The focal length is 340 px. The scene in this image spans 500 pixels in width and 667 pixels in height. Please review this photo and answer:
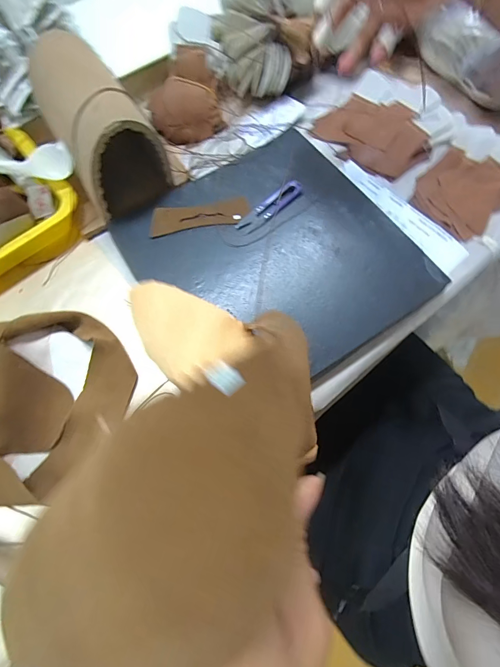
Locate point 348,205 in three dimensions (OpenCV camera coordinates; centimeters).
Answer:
(12.7, -16.5, 43.8)

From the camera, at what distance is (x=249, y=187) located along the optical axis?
17.62 inches

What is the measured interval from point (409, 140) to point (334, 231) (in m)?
0.199

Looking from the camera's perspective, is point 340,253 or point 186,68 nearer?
point 340,253

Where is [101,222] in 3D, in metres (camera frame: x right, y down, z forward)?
(-0.194, -0.145, 0.443)

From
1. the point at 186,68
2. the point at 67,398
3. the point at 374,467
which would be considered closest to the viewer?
the point at 67,398

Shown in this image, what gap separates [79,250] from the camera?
448mm

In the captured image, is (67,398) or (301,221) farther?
(301,221)

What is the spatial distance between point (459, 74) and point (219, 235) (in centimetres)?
43.8

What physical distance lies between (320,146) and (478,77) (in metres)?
0.254

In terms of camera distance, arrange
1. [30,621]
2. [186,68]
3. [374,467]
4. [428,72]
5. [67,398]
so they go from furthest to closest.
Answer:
[428,72] > [186,68] > [374,467] > [67,398] > [30,621]

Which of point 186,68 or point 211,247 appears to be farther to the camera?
point 186,68

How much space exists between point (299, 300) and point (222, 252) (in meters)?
0.113

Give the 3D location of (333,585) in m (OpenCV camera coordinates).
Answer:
(0.096, 0.287, 0.386)

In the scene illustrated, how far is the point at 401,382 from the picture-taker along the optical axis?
0.506 m

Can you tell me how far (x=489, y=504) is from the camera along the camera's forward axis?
0.687ft

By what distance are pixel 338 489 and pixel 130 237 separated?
0.438 metres

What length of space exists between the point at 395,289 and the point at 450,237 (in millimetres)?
122

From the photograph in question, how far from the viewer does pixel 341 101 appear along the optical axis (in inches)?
20.71

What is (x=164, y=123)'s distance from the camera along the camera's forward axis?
49.0 cm

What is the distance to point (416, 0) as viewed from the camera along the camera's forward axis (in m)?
0.329

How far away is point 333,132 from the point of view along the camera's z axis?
500 mm

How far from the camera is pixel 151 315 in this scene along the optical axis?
203 mm
